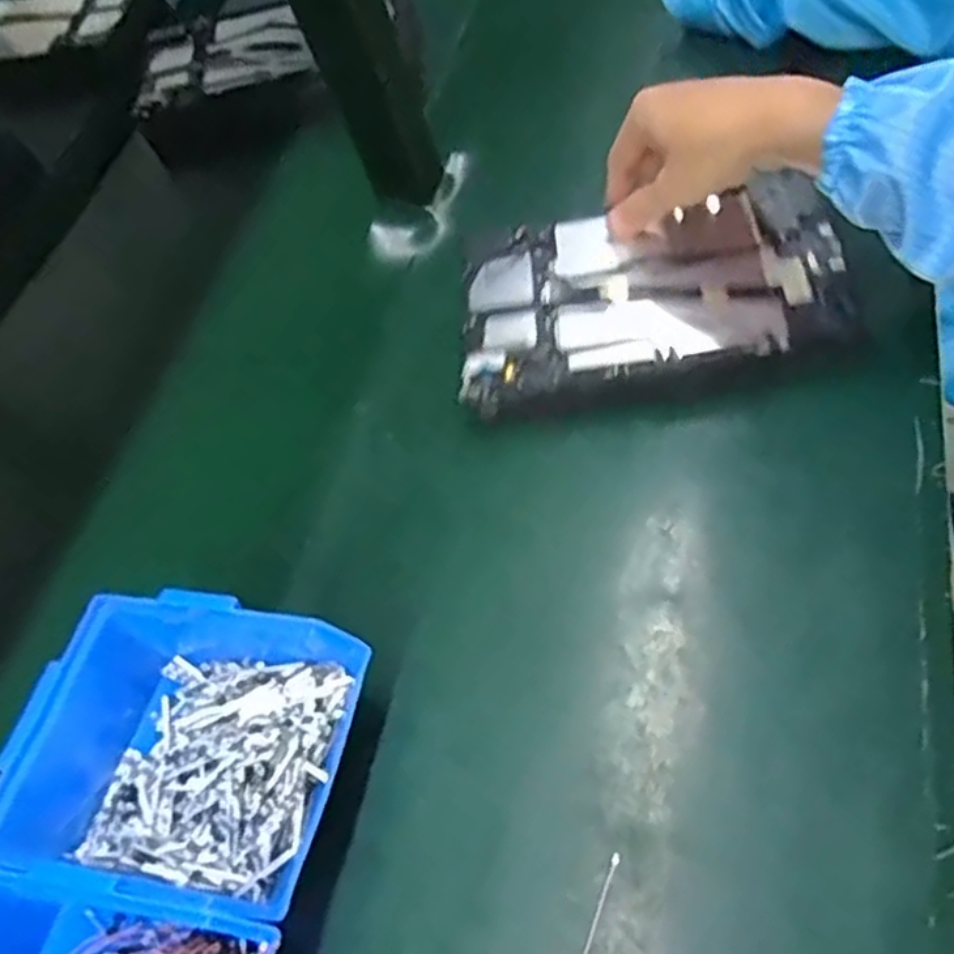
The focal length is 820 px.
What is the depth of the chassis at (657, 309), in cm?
51.7
